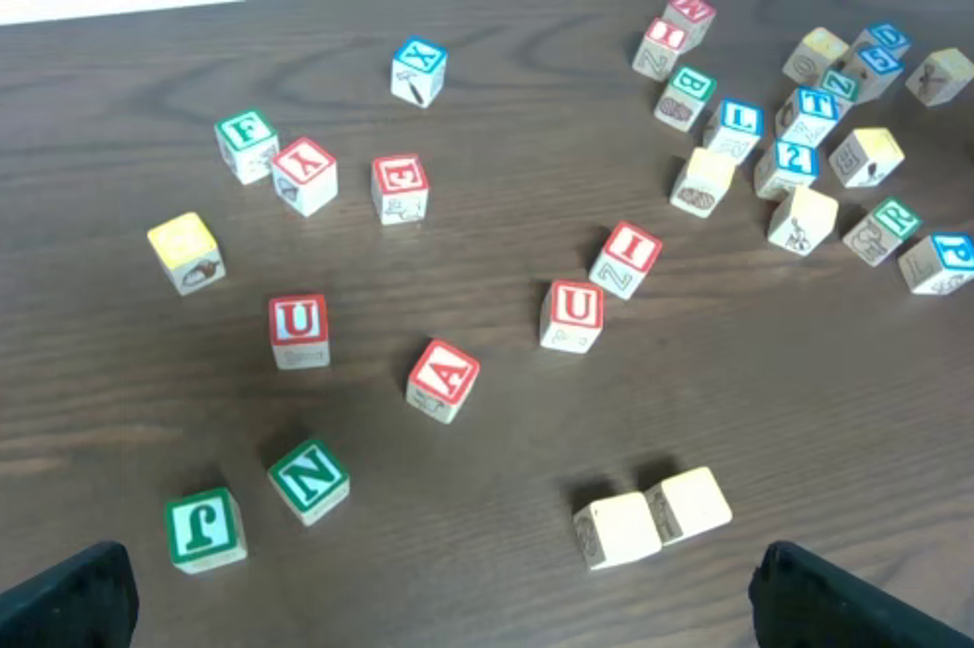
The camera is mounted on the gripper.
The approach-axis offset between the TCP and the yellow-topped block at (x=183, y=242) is 28.2 cm.
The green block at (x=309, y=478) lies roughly 22.6 cm from the fingertips.
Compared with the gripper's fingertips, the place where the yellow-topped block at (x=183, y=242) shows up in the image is higher.
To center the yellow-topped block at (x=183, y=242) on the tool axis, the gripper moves 14.5 cm left and 3.0 cm down.
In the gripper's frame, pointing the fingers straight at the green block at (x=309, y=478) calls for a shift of 6.3 cm left and 11.9 cm down.
